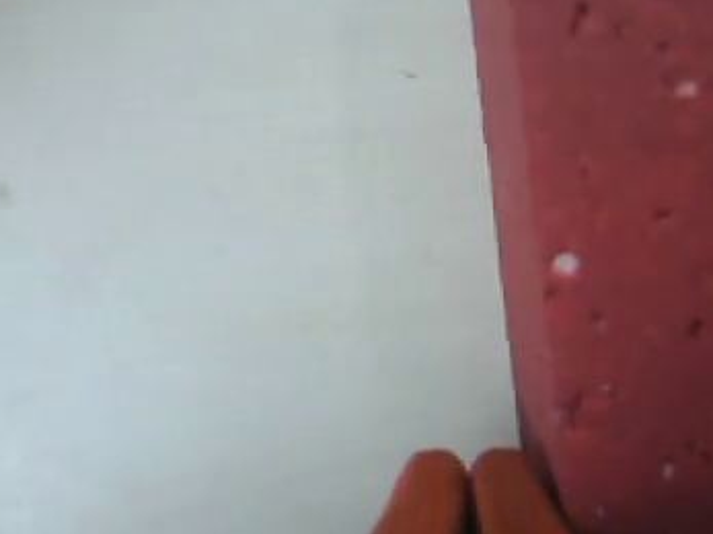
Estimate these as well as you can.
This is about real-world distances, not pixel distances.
straight-line distance point (38,339) to point (56,413): 1.1 centimeters.
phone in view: 0.
direct distance point (190,231)–point (114,411): 2.8 centimeters.
